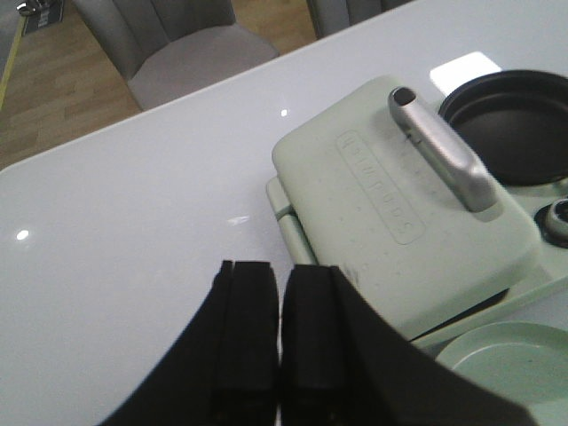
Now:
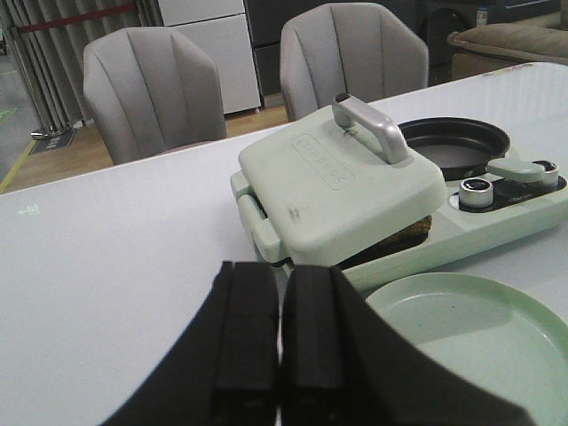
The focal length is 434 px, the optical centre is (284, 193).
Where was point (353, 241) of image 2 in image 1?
[427, 320]
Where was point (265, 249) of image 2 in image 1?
hidden
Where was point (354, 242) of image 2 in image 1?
[428, 320]
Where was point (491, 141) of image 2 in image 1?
out of view
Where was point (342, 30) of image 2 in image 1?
out of view
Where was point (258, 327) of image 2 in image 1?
on the gripper
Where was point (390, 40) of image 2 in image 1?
out of view
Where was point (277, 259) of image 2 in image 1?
hidden
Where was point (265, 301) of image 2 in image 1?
on the gripper
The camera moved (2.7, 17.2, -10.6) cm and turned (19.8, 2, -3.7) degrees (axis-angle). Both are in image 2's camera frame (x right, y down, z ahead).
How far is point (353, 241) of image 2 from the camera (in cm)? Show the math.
In image 1: (427, 320)
Lens distortion: small
With the camera's turn undone = (427, 320) rotated by (-19.8, -2, 3.7) degrees = (420, 518)
Shift in y = 518 - 241 = 277 px
Pixels from centre = 518 - 193 = 325 px
Depth = (focal length × move down - pixels from centre × move ahead) / shift = (434 × 17.2 - 325 × (-10.6)) / 277 = (7464.8 - (-3445)) / 277 = 10909.8 / 277 = 39.4 cm
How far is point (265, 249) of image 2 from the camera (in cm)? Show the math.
In image 1: hidden, so can't triangulate
Estimated depth ≈ 42.5 cm
